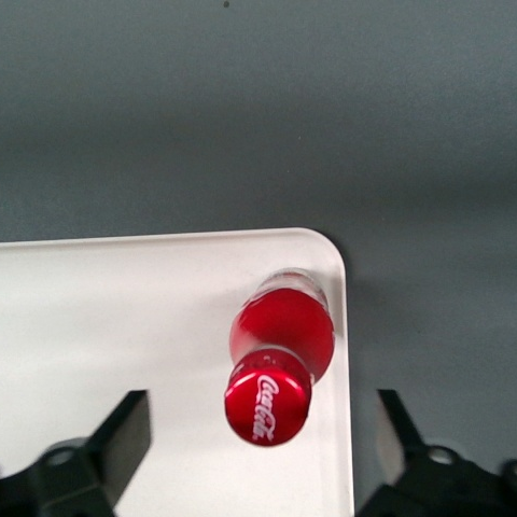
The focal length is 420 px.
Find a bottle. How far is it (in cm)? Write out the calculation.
Position in the image: (282, 329)
Edge pixels: (230, 353), (329, 361)
Span in the image = sqrt((329 - 230)^2 + (361 - 353)^2) = 99 px
Actual span ≈ 4.7 cm
Distance = focal length * actual span / span in the image = 420 * 4.7 / 99 = 19.9 cm
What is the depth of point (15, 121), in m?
0.305
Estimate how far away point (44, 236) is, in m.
0.310
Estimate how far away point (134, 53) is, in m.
0.300
